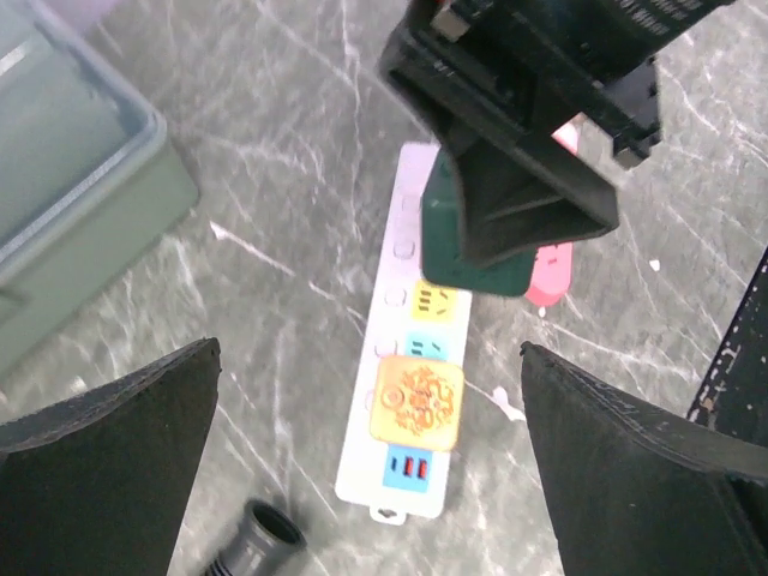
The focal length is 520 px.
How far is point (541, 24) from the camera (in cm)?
15.2
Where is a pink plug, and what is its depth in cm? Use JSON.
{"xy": [551, 269], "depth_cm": 38.4}
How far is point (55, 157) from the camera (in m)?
0.348
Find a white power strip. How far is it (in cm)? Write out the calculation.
Pixel: (403, 333)
Edges: (366, 326), (464, 343)
Apparent size = √((464 − 366)² + (343 − 326)²) = 99 px
Real size ≈ 7.7 cm
Depth = focal length × real size / apparent size = 520 × 7.7 / 99 = 40.4 cm
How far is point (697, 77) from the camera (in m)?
0.497
